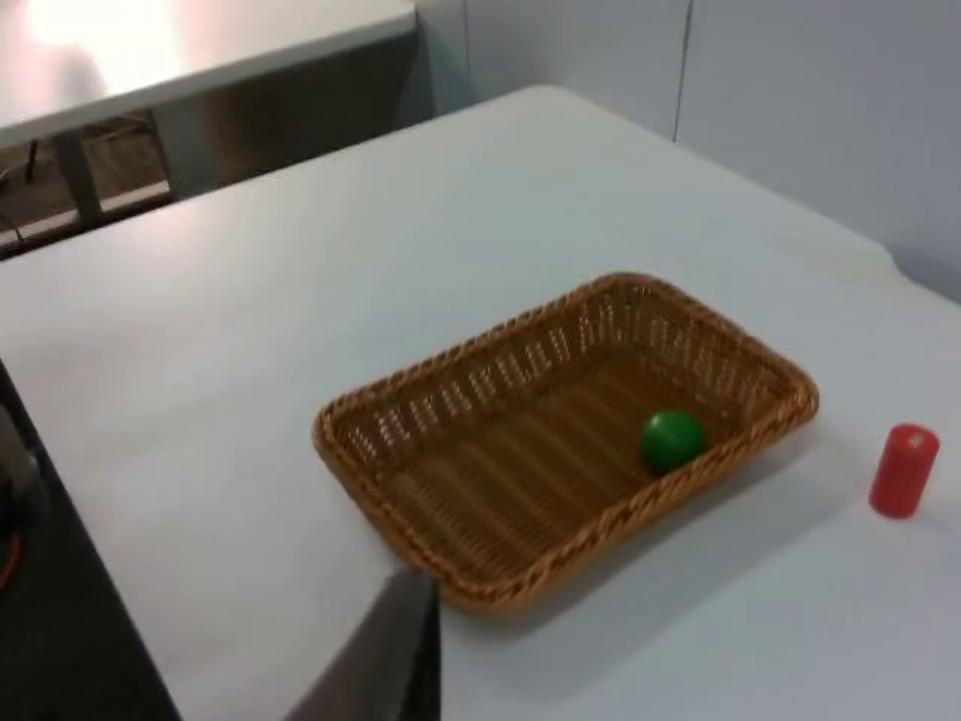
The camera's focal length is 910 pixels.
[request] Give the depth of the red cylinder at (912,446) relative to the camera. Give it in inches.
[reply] 22.0 in
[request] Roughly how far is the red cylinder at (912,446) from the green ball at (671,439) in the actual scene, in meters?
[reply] 0.141 m
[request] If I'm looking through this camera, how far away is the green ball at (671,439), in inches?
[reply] 23.1 in
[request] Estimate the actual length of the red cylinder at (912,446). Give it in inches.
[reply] 2.4 in
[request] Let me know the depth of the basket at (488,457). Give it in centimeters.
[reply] 62.8 cm
